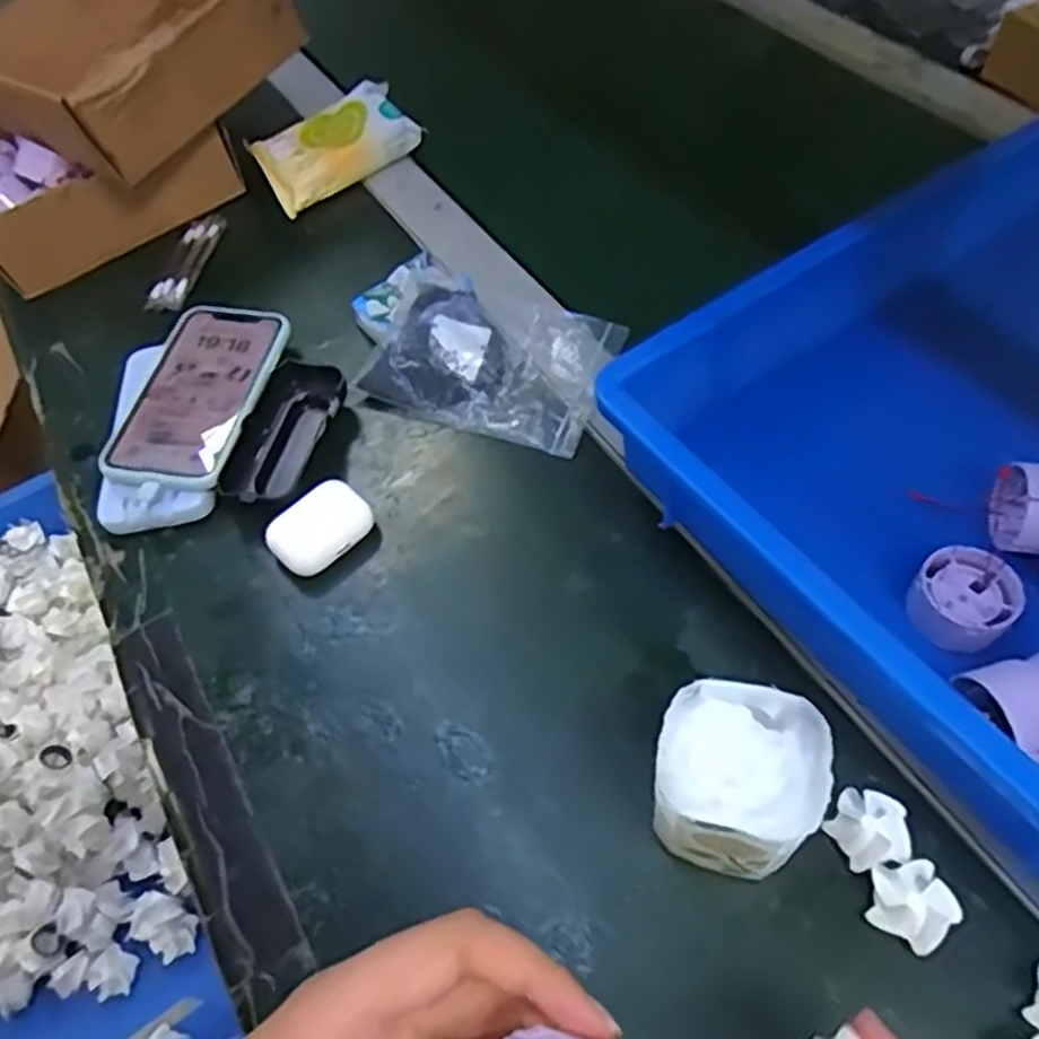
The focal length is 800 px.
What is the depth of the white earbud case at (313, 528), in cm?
47.5
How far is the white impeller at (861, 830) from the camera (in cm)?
35.5
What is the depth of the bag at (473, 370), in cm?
54.8
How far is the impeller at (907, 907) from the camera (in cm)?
33.8
